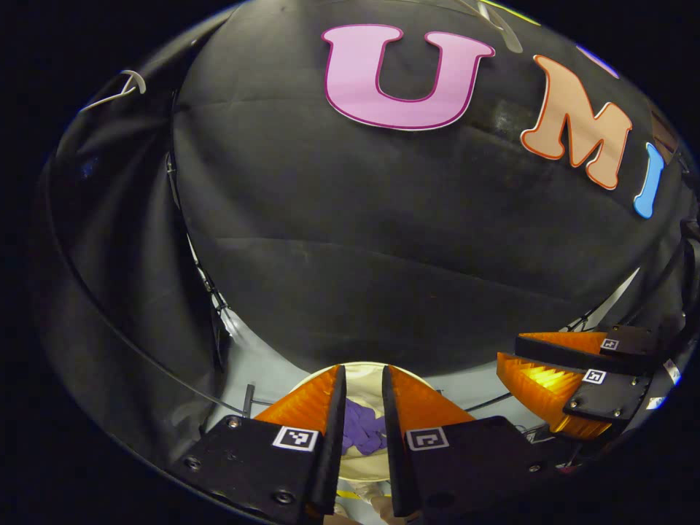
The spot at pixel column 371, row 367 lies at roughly 386 mm from the camera.
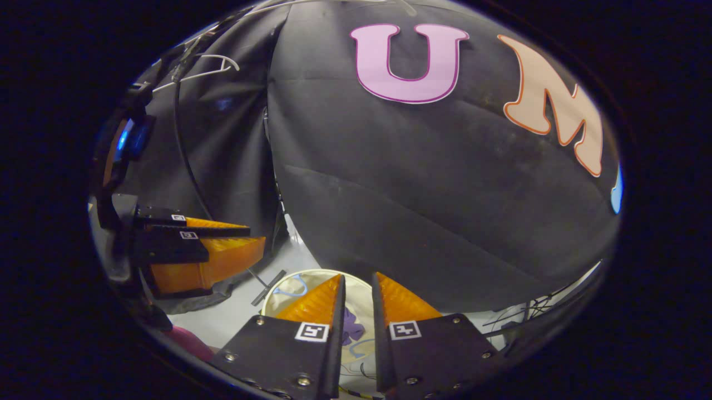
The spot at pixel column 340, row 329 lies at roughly 67 mm from the camera.
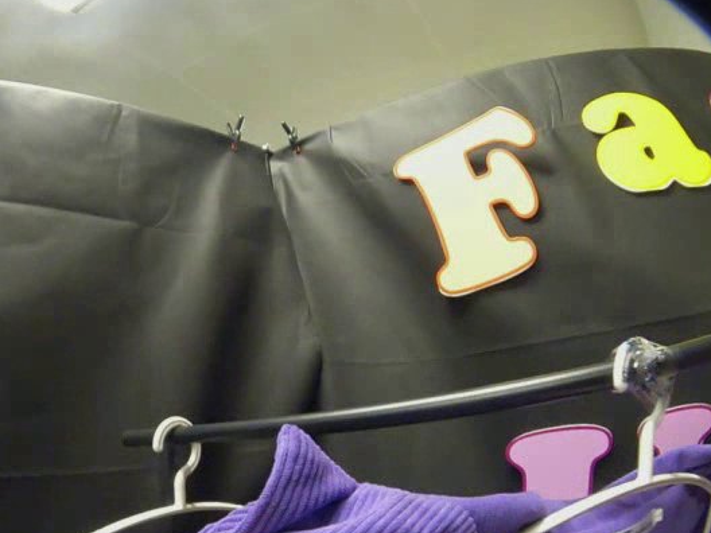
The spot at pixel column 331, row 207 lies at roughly 870 mm from the camera.
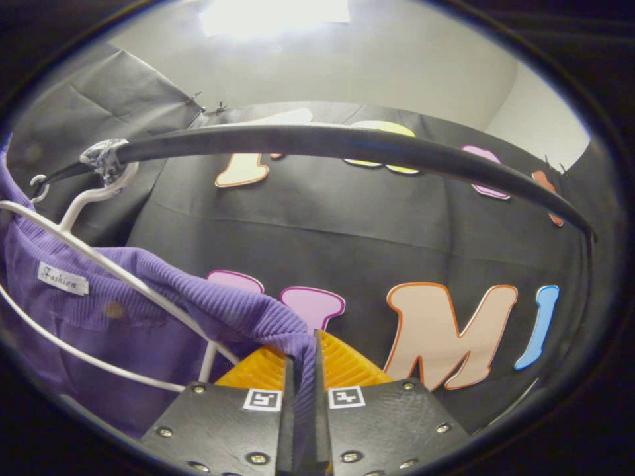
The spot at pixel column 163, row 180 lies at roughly 523 mm from the camera.
